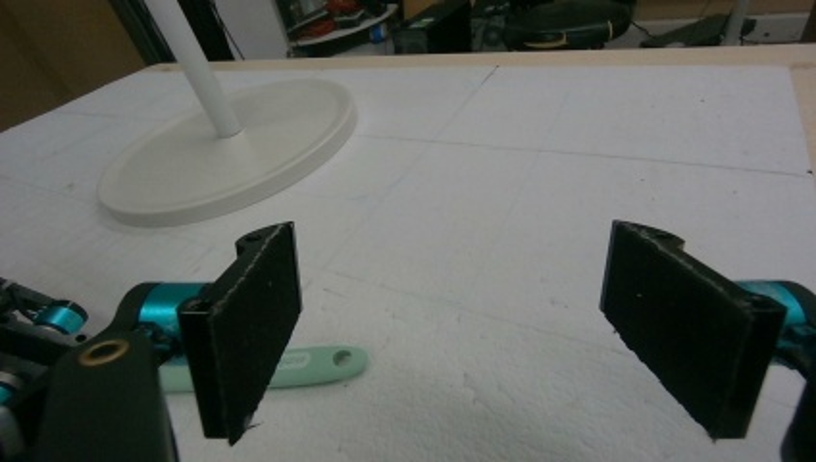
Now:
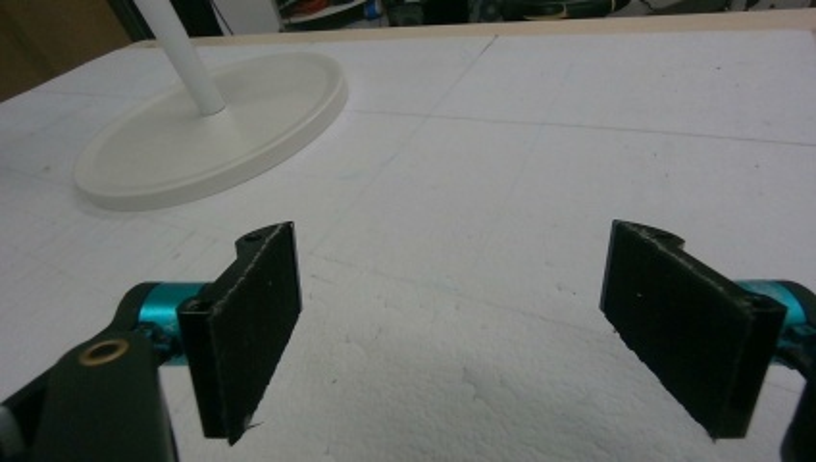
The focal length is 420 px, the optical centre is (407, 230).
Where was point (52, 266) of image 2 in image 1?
[79, 278]
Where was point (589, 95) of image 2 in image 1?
[583, 123]
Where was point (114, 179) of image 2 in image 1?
[137, 197]
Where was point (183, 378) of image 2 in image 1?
hidden
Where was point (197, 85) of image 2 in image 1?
[216, 110]
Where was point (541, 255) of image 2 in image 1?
[536, 271]
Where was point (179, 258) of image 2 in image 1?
[199, 272]
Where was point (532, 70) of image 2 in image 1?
[530, 99]
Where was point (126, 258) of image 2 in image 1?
[148, 272]
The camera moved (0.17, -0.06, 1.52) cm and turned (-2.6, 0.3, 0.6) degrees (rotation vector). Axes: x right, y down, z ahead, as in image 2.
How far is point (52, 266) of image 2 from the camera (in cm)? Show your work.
Match in image 1: (79, 278)
Lens distortion: small
With the camera's turn undone = (79, 278) rotated by (2.6, -0.3, -0.6) degrees = (77, 262)
Disparity in x = 77 − 52 = 25 px
Pixels from centre = 77 − 407 = -330 px
Depth = (focal length × move right − pixels from centre × move ahead) ÷ disparity = (420 × 0.17 − (-330) × 1.52) ÷ 25 = (71.4 − (-501.6)) ÷ 25 = 573 ÷ 25 = 22.9 cm
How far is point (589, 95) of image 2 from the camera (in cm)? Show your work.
Match in image 1: (583, 123)
Lens distortion: small
With the camera's turn undone = (583, 123) rotated by (2.6, -0.3, -0.6) degrees = (581, 101)
Disparity in x = 581 − 589 = -8 px, too small to triangulate
Depth ≈ 24.5 cm
